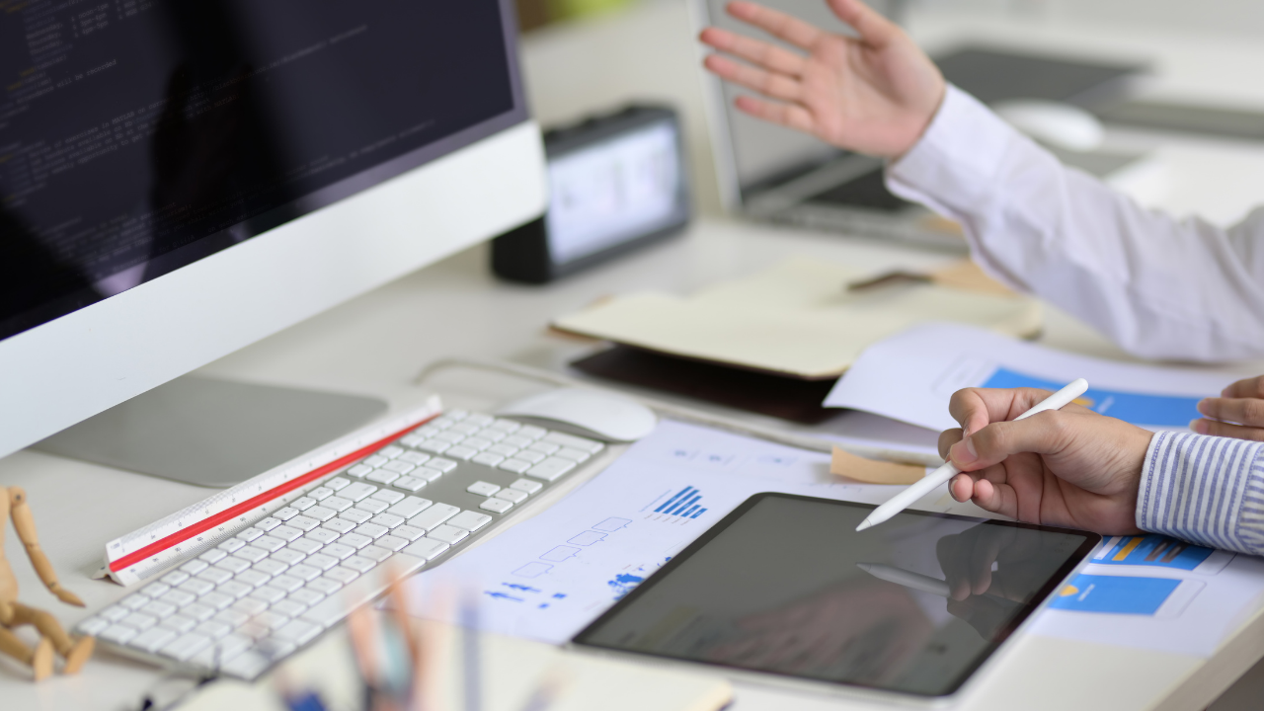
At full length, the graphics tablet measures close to 10.4 inches.
